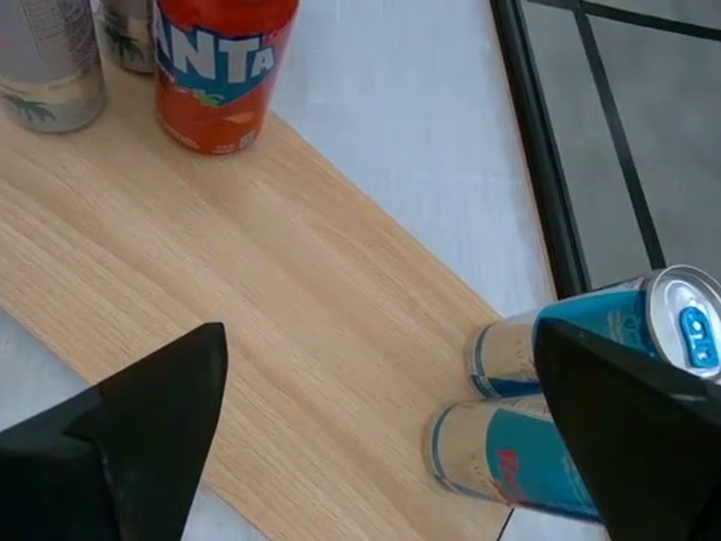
Question: How much distance lies between the spot at pixel (610, 48) and the spot at pixel (458, 432), point to point? Answer in cm. Roughly is fine. Tell me briefly.
Answer: Approximately 219 centimetres.

Question: Depth estimate for the spot at pixel (458, 421), please. Answer in cm. Roughly is fine. Tell me briefly.
Answer: The camera is 27 centimetres from the spot at pixel (458, 421).

Question: Estimate the camera's range to the spot at pixel (250, 148). Answer in cm. Roughly is fine. Tell me briefly.
Answer: 31 centimetres.

Question: what is distance of the spot at pixel (65, 331) to the camera
Answer in cm. Roughly is fine. Tell me briefly.
Answer: Estimated at 25 centimetres.

